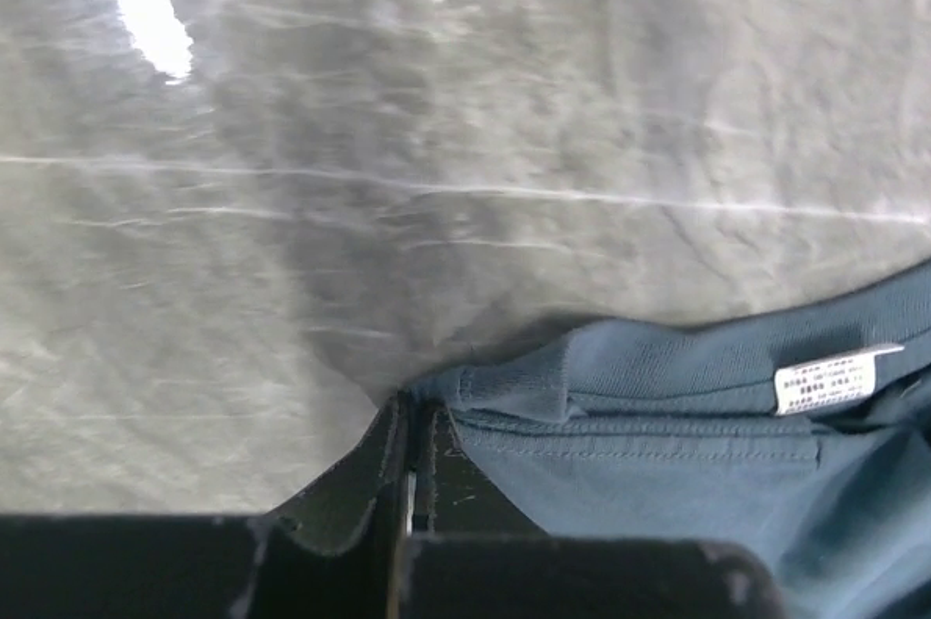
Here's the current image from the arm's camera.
Query: Gripper aimed at the stitched blue cloth near x=629, y=427, within 0.035 m? (Y/N)
Result: N
Query: Compute the lateral displacement of the small white printed care label near x=842, y=377 from the center of the fingertips. (in m) No need to be exact. Positive means right.
Result: 0.11
Query: if the hand moves 0.03 m straight ahead, does it still fall short of the small white printed care label near x=842, y=377
(Y/N)
Result: N
